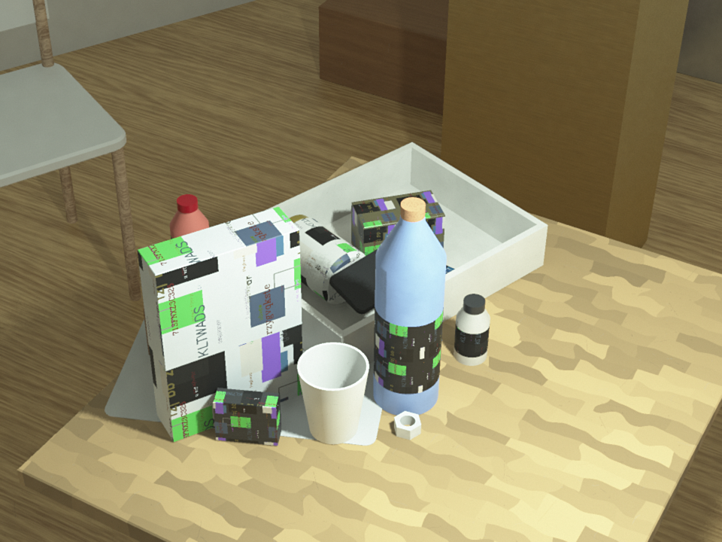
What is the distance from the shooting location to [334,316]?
190.3cm

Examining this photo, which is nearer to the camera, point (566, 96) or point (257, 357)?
point (257, 357)

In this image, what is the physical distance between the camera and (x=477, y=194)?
204.4 centimetres

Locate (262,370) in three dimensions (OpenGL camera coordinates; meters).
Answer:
(-0.128, -0.130, -1.713)

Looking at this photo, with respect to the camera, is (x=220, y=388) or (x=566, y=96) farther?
(x=566, y=96)

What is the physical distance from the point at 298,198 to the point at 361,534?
24.08 inches

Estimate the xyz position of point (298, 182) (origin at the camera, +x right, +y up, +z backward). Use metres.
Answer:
(-0.169, 0.241, -3.596)

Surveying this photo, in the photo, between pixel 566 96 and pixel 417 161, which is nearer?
pixel 417 161

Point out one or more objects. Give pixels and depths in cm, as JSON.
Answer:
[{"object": "bottle", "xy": [408, 314], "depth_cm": 163.8}]

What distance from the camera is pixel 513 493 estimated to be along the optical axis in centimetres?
164.1

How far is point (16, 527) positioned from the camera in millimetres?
2622

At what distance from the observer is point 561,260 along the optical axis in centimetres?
202.0

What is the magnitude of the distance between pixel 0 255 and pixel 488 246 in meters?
1.698

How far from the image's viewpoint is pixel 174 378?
1642mm

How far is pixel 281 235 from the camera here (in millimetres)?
1601

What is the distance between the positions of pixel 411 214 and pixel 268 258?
0.183m

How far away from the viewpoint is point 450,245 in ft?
6.693

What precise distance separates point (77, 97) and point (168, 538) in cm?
168.8
